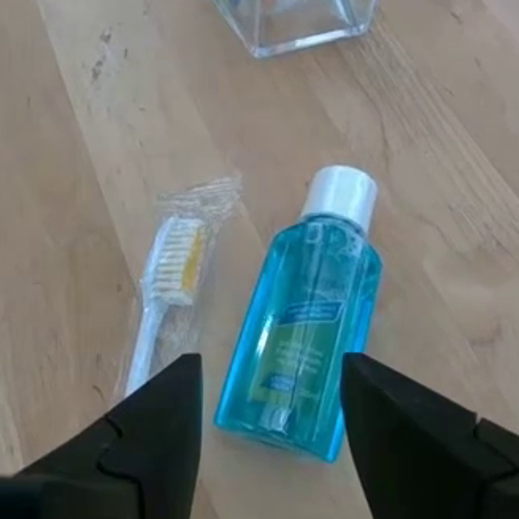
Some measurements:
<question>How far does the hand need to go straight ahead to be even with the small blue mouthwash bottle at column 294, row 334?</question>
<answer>0.034 m</answer>
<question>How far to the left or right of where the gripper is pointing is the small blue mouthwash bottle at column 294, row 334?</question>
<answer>0.010 m to the right</answer>
